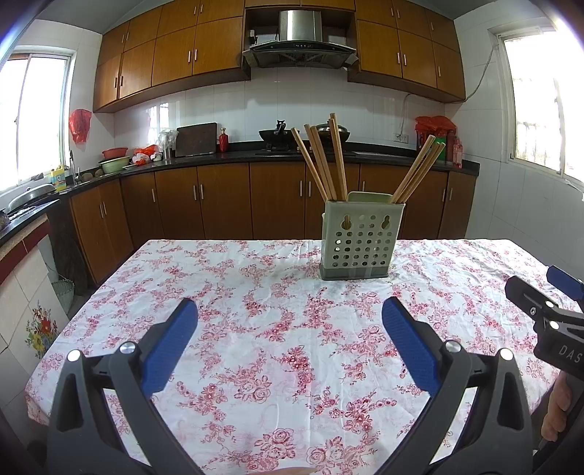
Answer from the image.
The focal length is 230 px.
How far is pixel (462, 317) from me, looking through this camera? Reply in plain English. Around 26.6 cm.
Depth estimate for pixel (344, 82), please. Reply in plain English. It's about 164.8 cm away.
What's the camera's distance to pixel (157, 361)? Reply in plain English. 6.5 cm, roughly.
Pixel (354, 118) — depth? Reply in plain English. Roughly 178.8 cm.
